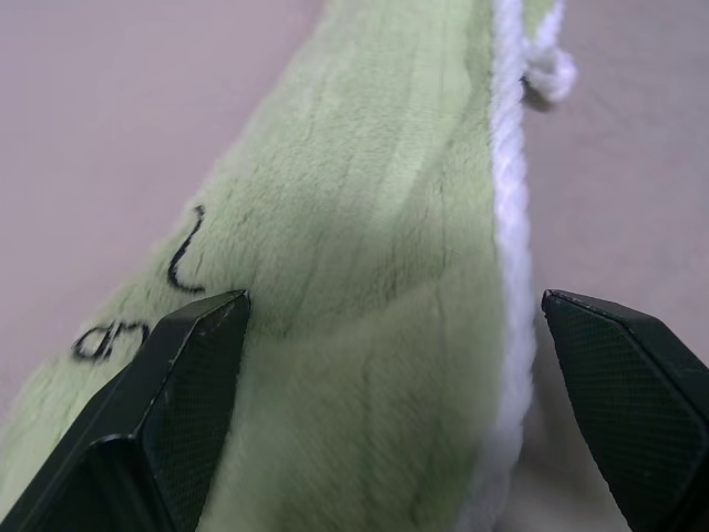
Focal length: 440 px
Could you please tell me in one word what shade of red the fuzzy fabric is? Green
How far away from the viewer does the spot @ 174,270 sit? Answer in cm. 10.9 cm
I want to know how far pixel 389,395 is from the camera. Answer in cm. 8.0 cm
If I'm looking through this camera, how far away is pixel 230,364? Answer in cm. 8.4 cm
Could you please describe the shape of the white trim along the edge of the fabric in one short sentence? It is a long, thin, twisted cord like a rope.
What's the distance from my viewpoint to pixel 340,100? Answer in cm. 13.8 cm
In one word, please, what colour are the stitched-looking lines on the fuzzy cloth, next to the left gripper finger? Black
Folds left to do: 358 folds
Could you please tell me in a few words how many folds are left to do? 358 folds
